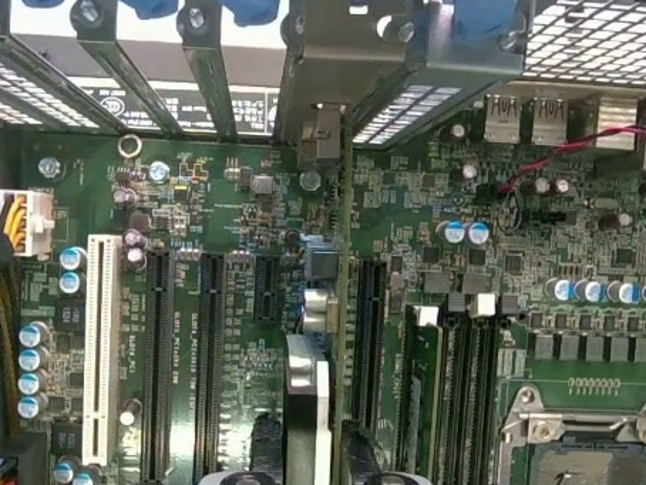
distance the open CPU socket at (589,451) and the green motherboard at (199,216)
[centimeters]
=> 18.5 centimeters
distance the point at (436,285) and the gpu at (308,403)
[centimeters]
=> 9.8 centimeters
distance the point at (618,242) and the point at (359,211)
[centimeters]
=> 10.7 centimeters
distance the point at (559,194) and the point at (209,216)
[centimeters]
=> 13.5 centimeters
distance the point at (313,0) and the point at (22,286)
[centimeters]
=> 16.4 centimeters
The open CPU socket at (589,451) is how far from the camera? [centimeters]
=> 23.3 centimeters
